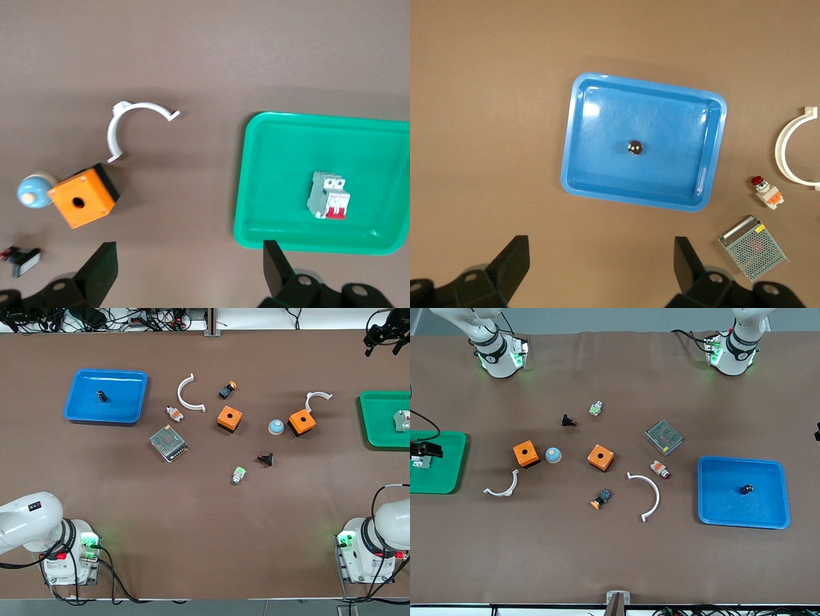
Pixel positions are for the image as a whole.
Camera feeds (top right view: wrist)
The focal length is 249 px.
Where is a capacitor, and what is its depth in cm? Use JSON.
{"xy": [634, 147], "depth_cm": 51.5}
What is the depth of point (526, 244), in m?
0.15
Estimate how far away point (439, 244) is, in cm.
58.2
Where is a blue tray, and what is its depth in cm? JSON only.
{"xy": [590, 128], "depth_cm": 55.6}
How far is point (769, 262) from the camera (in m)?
0.57
